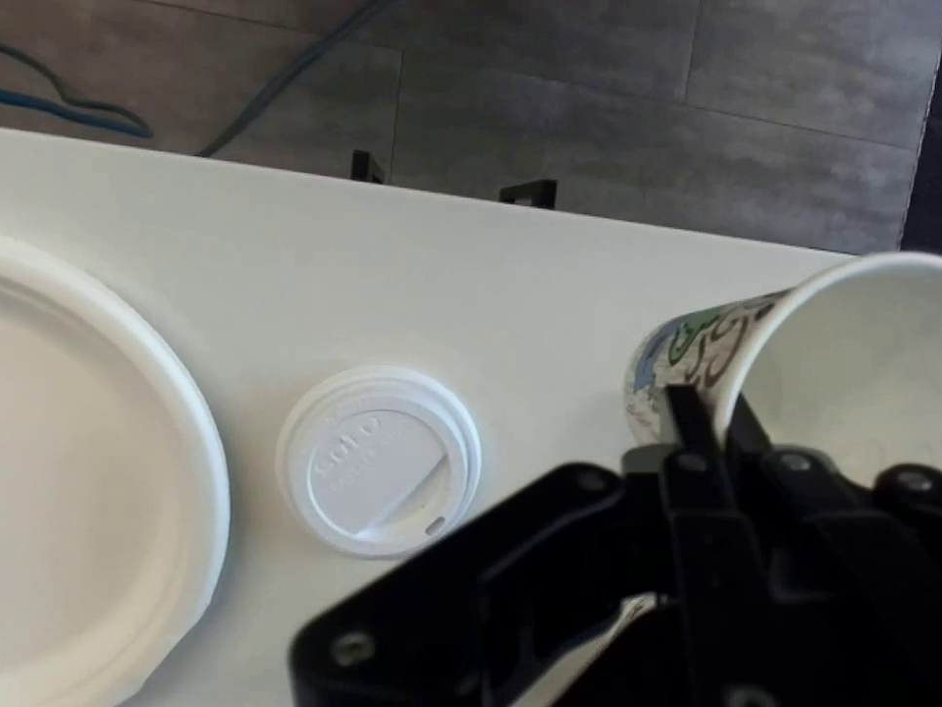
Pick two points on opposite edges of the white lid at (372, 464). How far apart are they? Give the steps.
True size ≈ 8.7 cm
Edge pixels: (291, 509), (467, 413)
Size in pixels = √((467 − 291)² + (509 − 413)²) = 200 px
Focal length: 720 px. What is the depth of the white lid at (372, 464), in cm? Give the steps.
Distance from the camera = focal length × true size ÷ size in pixels = 720 × 8.7 ÷ 200 = 31.3 cm
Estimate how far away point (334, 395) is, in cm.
31.8
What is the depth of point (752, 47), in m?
1.18
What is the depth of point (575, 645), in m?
0.12
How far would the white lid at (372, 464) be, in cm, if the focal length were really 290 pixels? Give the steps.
Distance from the camera = focal length × true size ÷ size in pixels = 290 × 8.7 ÷ 200 = 12.6 cm
